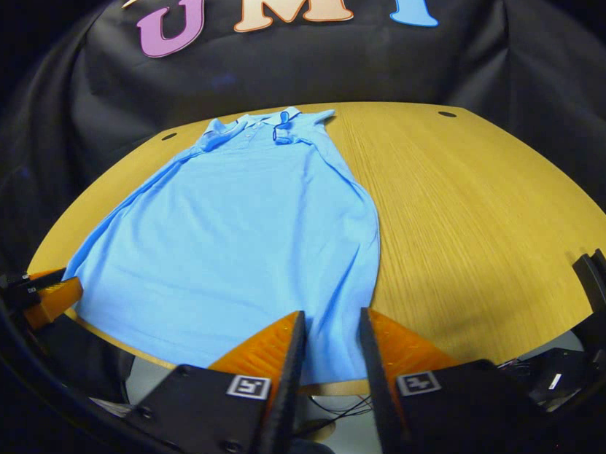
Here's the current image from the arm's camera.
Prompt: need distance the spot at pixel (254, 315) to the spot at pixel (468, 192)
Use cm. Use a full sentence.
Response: The distance of the spot at pixel (254, 315) from the spot at pixel (468, 192) is about 28.0cm.

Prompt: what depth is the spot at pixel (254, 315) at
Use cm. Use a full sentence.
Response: The camera is separated from the spot at pixel (254, 315) by 16.4cm.

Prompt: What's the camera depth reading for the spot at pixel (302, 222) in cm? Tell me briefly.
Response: The spot at pixel (302, 222) is at a depth of 23.3cm.

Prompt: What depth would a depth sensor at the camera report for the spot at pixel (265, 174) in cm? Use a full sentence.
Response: Judging by eye, the spot at pixel (265, 174) is 31.2cm from the camera.

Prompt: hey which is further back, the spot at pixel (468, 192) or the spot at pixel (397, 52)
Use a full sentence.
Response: Of the spot at pixel (468, 192) and the spot at pixel (397, 52), the one sitting further away is the spot at pixel (397, 52).

